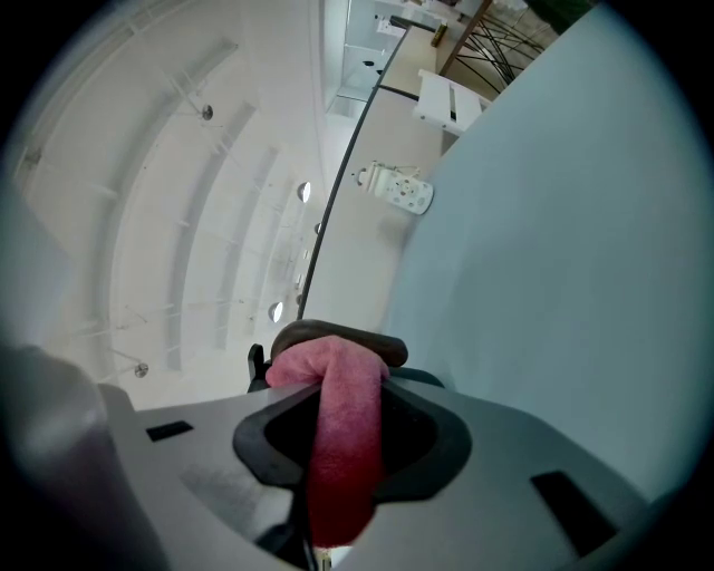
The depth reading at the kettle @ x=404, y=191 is 0.35 meters.
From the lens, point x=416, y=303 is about 0.32 meters away.
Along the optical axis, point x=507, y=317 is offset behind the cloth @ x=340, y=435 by 0.06 meters.
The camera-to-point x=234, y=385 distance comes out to 2.95 meters.
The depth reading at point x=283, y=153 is 3.61 meters.
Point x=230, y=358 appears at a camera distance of 3.54 meters.
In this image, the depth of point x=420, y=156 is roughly 0.47 meters.
